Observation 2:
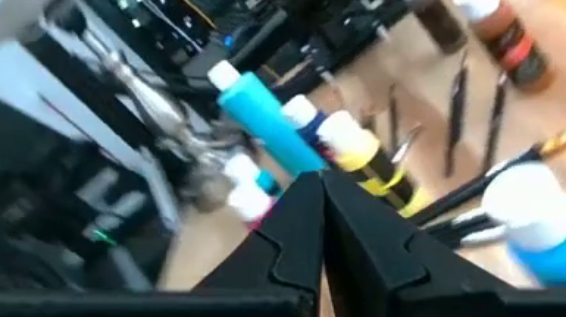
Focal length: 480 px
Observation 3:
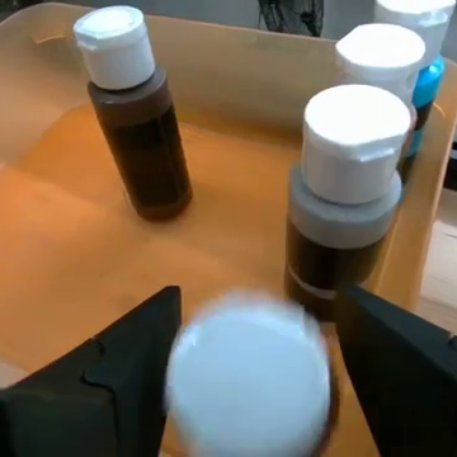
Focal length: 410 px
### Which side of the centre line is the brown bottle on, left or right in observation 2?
right

